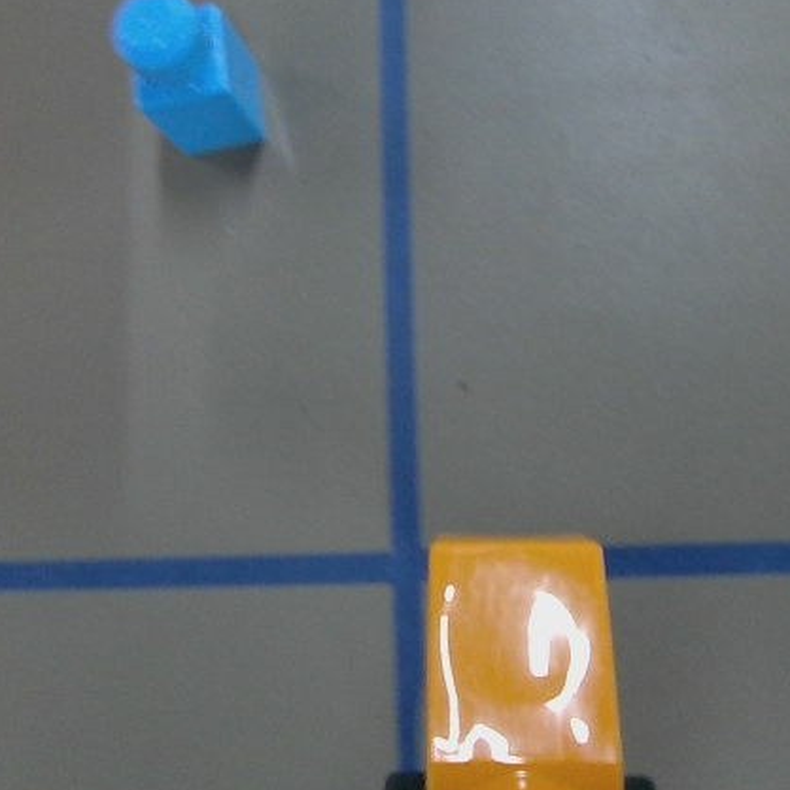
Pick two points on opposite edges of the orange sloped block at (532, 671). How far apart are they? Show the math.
Actual span: about 3.1 cm
Edges: (428, 671), (613, 671)
Apparent span = 613 - 428 = 185 px
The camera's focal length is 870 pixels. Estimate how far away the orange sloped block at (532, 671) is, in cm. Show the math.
Depth = focal length * actual span / apparent span = 870 * 3.1 / 185 = 14.6 cm
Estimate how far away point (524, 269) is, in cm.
29.5
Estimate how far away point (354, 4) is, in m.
0.321
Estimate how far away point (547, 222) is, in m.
0.297
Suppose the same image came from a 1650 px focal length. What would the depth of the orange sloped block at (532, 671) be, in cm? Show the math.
Depth = focal length * actual span / apparent span = 1650 * 3.1 / 185 = 27.6 cm
